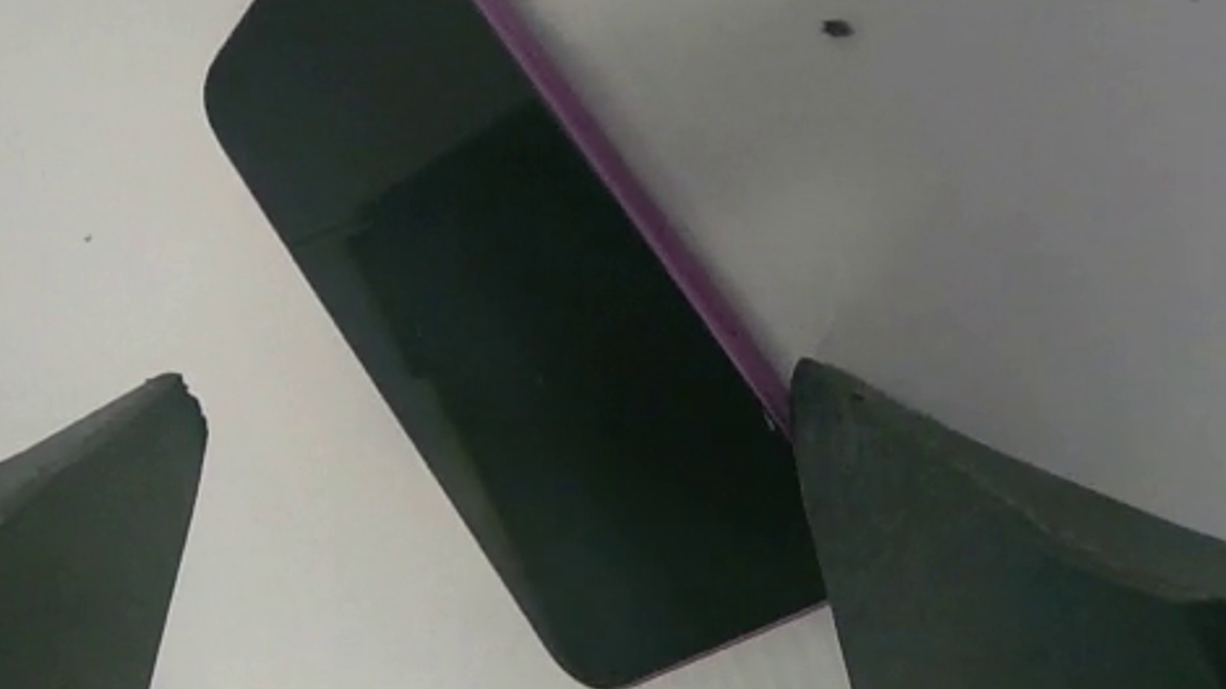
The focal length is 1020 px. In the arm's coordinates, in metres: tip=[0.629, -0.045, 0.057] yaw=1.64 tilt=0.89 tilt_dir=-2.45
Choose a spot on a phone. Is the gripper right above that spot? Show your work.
Phone: pixel (585, 395)
Where the gripper would land: (603, 339)
Offset right in the image ~ -0.005 m
Offset up in the image ~ -0.011 m
Image right, in the arm's axes = (cos(yaw), sin(yaw)) = (cos(1.64), sin(1.64)) = (-0.069, 0.998)
Image up, in the arm's axes = (-sin(yaw), cos(yaw)) = (-0.998, -0.069)
Move = offset right * image right + offset up * image up = -0.005 * (-0.069, 0.998) + (-0.011) * (-0.998, -0.069) = (0.011, -0.004) m
New position = tip + move = (0.629, -0.045) + (0.011, -0.004) = (0.640, -0.049) m
Length of the move = sqrt(0.011**2 + (-0.004)**2) = 0.012 m
Lined up (within 0.02 m)? 0.012 < 0.02, so yes
